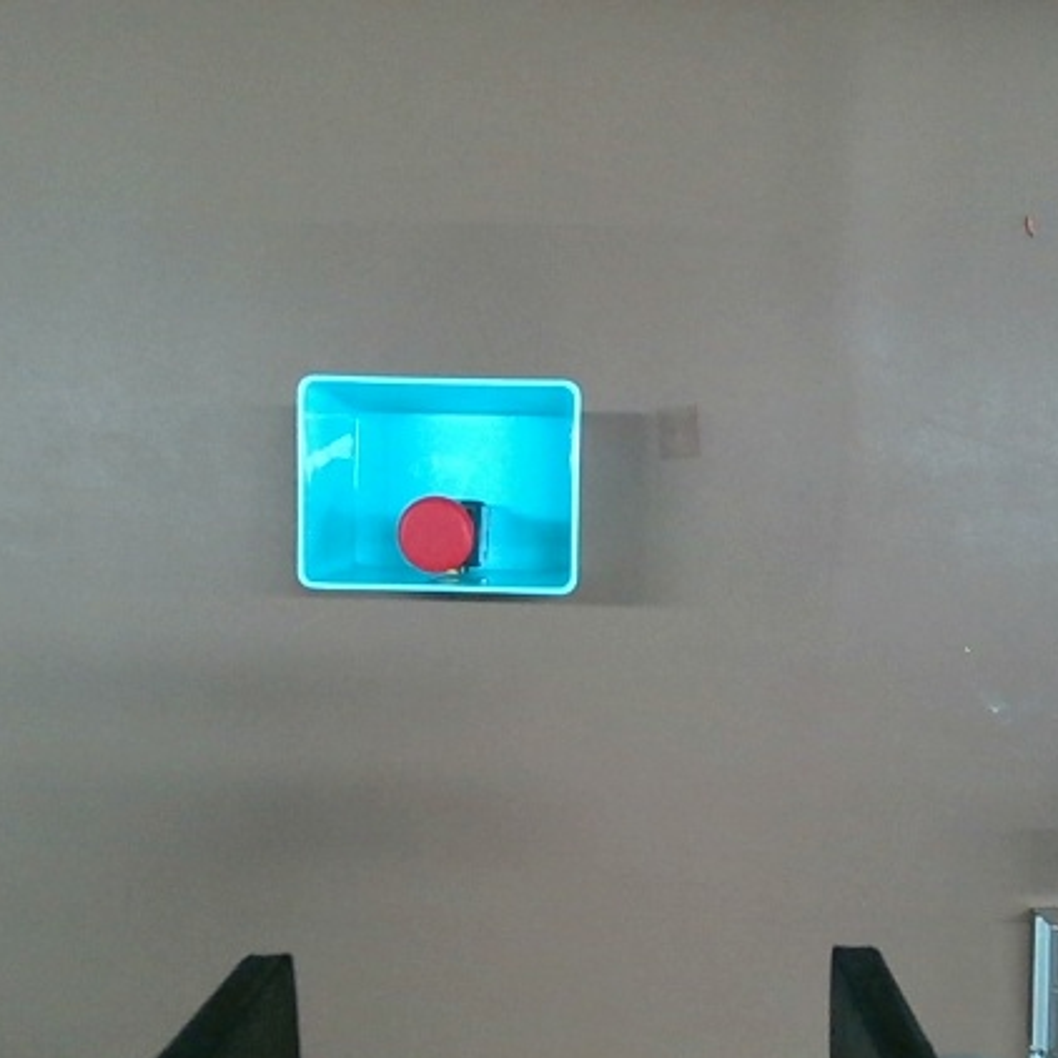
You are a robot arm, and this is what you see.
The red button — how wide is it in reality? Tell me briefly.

Best guess: 4 cm.

